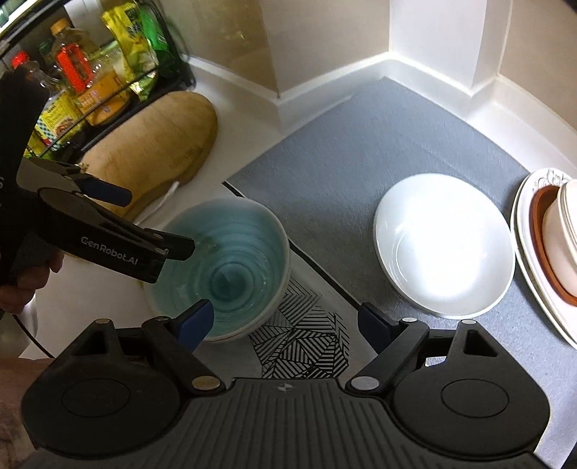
### Length of the straight line joining pixel (x=196, y=61) and pixel (x=179, y=157) (cm)?
23.4 centimeters.

### Is it pixel (x=351, y=162) or pixel (x=179, y=157) that's closer to the camera?
Pixel (x=351, y=162).

### What's the z-distance of pixel (x=196, y=61) from the camera (cm)?
42.2 centimeters.

